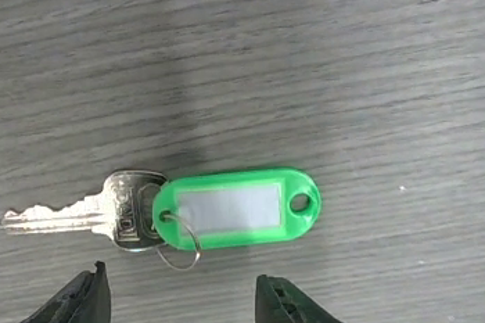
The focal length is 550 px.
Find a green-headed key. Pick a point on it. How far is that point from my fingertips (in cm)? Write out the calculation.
Where the fingertips would meet: at (184, 288), depth ≈ 14.9 cm
Green-headed key: at (243, 208), depth ≈ 15.7 cm
Ahead = object depth − fingertip depth = 15.7 − 14.9 = 0.8 cm
Right of the fingertips ≈ 1.7 cm
Down from the fingertips ≈ -2.2 cm
Total distance = √(ahead² + right² + down²) = √(0.8² + 1.7² + (-2.2)²) = 2.9 cm
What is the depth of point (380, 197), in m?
0.160
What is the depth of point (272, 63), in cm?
14.6
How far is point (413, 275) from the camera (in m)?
0.169
